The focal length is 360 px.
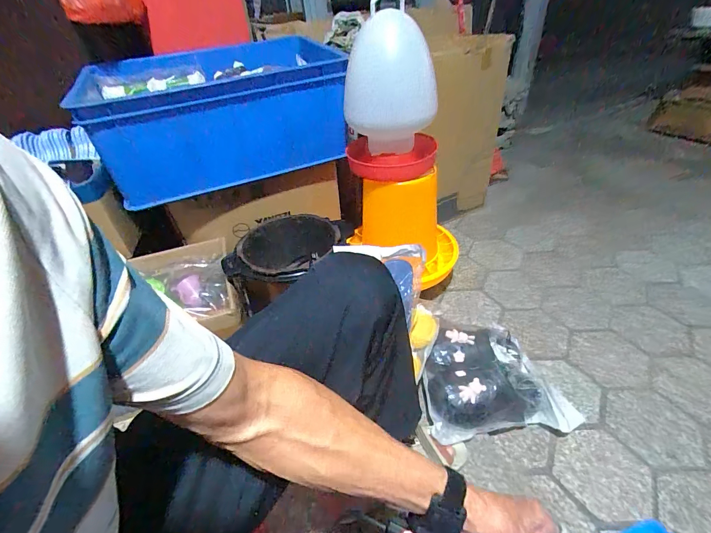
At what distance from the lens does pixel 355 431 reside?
33.1 centimetres

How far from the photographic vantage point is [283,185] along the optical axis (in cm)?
94.9

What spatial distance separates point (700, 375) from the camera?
2.739 ft

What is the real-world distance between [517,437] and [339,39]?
1066mm

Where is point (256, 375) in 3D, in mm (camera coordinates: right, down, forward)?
(-85, 94, 308)

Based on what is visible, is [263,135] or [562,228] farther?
[562,228]

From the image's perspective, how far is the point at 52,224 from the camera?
0.18m

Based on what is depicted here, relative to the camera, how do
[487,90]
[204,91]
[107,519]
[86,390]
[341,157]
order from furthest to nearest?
[487,90]
[341,157]
[204,91]
[107,519]
[86,390]

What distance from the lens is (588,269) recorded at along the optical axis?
1.14 metres

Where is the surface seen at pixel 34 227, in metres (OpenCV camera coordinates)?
(-0.155, -0.019, 0.173)

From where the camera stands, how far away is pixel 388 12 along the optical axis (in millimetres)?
681

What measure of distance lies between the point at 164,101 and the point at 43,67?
36.2cm

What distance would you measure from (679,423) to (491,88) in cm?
111.0

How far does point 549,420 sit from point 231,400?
0.72 meters

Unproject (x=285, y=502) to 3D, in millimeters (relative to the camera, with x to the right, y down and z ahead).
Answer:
(-133, 450, 681)

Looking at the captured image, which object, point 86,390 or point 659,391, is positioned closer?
point 86,390

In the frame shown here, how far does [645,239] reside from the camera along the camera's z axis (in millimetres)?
1272

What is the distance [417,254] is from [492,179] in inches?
42.32

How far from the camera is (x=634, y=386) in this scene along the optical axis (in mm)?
821

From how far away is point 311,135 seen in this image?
2.883 ft

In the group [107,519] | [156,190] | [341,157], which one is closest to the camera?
[107,519]

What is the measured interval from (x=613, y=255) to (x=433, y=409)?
922 millimetres

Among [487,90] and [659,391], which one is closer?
[659,391]
